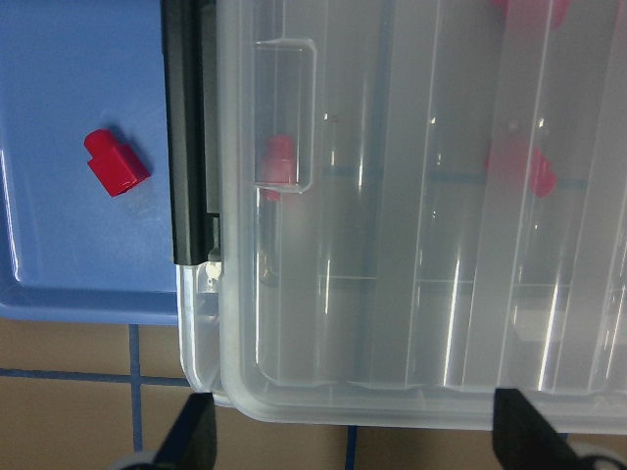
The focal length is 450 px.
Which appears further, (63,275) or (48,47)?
(63,275)

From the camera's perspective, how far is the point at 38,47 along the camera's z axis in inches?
15.87

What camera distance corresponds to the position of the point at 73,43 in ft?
1.321

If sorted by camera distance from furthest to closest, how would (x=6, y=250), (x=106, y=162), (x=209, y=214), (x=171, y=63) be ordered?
(x=6, y=250) > (x=106, y=162) > (x=209, y=214) > (x=171, y=63)

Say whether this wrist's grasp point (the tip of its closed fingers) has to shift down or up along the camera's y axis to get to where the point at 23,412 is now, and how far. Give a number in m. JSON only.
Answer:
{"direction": "down", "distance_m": 0.136}

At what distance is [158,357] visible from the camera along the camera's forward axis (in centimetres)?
48.1

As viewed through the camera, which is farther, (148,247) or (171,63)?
(148,247)

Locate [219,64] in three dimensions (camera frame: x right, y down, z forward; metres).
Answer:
(-0.052, -0.093, 0.244)

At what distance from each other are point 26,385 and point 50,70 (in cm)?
32.9

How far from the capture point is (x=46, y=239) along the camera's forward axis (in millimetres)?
446

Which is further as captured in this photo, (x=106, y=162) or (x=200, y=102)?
(x=106, y=162)

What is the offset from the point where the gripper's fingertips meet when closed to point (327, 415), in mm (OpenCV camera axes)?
(-5, 56, 128)

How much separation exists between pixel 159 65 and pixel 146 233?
157mm

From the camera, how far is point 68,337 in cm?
47.5

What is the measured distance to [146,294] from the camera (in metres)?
0.456

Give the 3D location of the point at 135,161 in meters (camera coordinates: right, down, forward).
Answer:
(-0.166, -0.070, 0.419)

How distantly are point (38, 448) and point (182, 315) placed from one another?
0.367 metres

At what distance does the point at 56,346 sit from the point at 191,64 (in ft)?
1.233

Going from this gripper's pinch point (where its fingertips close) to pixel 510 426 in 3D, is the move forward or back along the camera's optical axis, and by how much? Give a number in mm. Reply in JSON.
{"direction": "back", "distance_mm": 30}

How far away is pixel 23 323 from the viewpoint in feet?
1.545

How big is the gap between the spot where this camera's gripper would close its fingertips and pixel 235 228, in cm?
13.1

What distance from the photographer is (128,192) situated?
43.6 cm

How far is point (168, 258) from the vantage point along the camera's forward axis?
1.474 ft

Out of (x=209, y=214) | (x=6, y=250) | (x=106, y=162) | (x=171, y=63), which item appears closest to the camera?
(x=171, y=63)

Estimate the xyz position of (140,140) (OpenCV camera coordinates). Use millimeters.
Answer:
(-164, -90, 424)

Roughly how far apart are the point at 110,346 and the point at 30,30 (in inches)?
12.18
